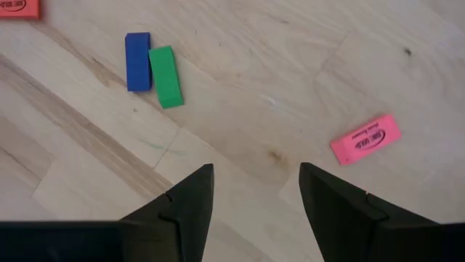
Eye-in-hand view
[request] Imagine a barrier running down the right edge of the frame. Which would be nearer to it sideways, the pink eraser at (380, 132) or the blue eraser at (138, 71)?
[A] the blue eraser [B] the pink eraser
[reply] [B]
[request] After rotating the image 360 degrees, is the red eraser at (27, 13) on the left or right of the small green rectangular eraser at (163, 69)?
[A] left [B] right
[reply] [A]
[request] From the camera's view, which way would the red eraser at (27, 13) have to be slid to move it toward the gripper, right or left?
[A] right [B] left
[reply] [A]
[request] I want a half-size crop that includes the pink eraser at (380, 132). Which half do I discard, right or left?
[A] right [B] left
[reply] [B]
